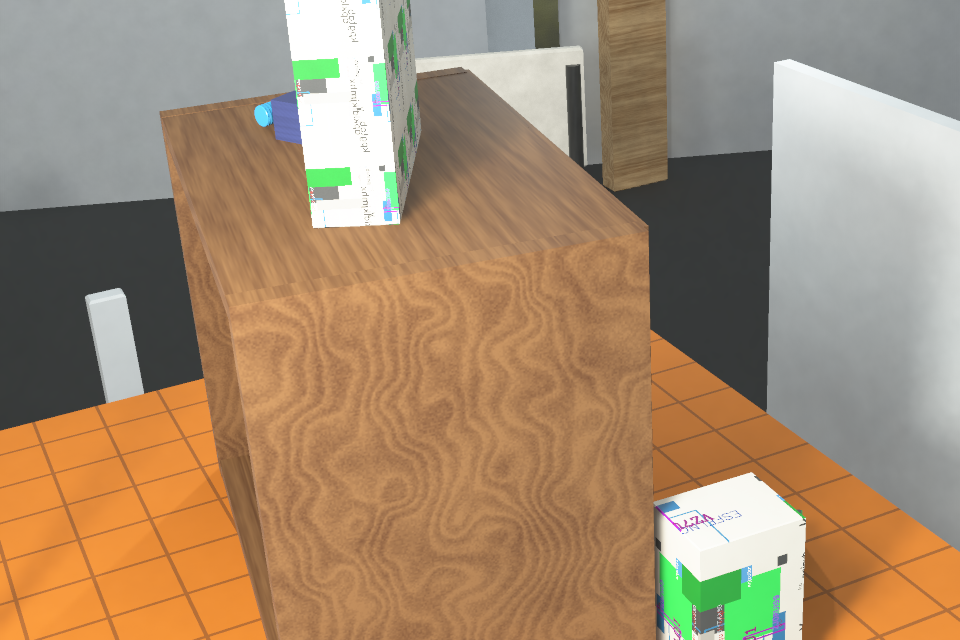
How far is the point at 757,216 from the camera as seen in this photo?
4.111 metres

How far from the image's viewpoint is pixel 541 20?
4093 mm

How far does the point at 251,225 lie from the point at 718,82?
149.41 inches

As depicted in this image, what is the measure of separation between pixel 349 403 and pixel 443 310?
7.4 cm

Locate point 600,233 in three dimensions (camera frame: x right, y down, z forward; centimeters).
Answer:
(6.8, -4.9, 82.1)

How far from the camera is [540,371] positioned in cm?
83.6

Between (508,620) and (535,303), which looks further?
(508,620)

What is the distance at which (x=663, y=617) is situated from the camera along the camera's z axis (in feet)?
3.109

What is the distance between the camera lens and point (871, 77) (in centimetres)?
451.8

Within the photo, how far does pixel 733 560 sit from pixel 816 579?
0.174 m

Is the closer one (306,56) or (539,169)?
(306,56)

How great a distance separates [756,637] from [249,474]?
0.455 m

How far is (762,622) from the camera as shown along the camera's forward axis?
3.014ft

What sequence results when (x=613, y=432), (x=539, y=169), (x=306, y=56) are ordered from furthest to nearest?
(x=539, y=169)
(x=613, y=432)
(x=306, y=56)

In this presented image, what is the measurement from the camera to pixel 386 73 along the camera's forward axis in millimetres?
820

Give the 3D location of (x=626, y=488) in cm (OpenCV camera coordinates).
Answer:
(8.9, 10.3, 88.7)

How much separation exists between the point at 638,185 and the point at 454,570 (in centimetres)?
358.6

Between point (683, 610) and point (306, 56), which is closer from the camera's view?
point (306, 56)

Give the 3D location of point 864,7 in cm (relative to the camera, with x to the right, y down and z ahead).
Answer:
(116.9, -95.0, 442.2)

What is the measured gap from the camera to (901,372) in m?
1.467

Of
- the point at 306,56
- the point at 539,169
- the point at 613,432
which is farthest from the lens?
the point at 539,169

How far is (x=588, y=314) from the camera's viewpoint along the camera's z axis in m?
0.830

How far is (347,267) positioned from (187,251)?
36.1 cm
